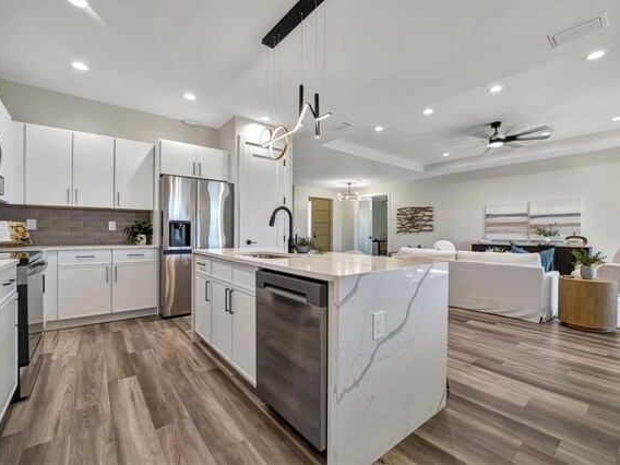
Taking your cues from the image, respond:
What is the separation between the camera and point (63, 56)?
2760 mm

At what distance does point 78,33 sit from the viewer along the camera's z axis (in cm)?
243

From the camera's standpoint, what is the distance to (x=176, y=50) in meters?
2.66

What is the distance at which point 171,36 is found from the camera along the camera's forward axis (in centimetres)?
246

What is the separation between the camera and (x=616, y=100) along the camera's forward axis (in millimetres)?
3803

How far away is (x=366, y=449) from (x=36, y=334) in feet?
8.20

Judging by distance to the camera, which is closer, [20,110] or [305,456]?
[305,456]

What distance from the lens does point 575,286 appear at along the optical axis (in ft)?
10.7

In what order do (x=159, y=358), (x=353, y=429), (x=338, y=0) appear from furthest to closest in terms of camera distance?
(x=159, y=358), (x=338, y=0), (x=353, y=429)

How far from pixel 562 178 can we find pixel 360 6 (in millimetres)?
6252

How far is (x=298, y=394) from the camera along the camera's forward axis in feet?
4.70

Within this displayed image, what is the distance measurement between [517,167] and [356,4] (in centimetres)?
629

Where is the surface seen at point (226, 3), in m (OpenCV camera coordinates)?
(-0.60, -1.65, 2.10)

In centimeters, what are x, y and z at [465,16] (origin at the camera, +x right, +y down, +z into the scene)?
(114, -158, 214)

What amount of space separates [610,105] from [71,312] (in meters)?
7.21

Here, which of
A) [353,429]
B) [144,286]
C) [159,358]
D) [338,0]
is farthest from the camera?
[144,286]

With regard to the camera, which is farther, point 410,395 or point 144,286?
point 144,286

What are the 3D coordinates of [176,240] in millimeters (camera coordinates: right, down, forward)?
(-1711, 106, 3721)

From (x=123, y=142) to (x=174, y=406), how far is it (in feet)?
10.6

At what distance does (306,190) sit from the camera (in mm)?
9742

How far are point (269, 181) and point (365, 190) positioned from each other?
6402 mm

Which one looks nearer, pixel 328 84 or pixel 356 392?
pixel 356 392

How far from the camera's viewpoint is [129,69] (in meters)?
2.96
